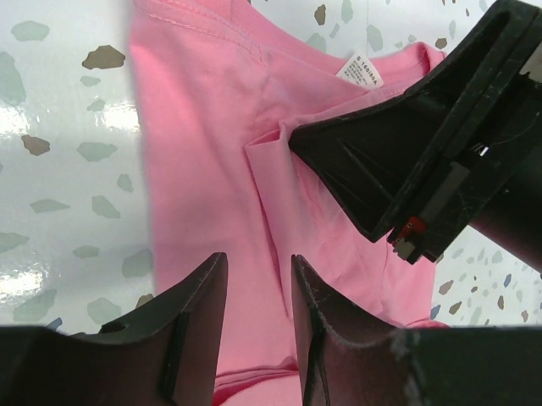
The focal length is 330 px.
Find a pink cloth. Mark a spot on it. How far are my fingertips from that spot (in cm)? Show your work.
Where the fingertips would meet: pixel (258, 260), depth ≈ 14.8 cm
Pink cloth: pixel (226, 84), depth ≈ 16.4 cm
Forward = object depth − fingertip depth = 16.4 − 14.8 = 1.6 cm
Right of the fingertips ≈ -1.7 cm
Down from the fingertips ≈ -8.5 cm
Distance = √(forward² + right² + down²) = √(1.6² + (-1.7)² + (-8.5)²) = 8.8 cm
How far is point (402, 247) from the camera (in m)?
0.14
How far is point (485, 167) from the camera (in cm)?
10.8
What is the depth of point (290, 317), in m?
0.23
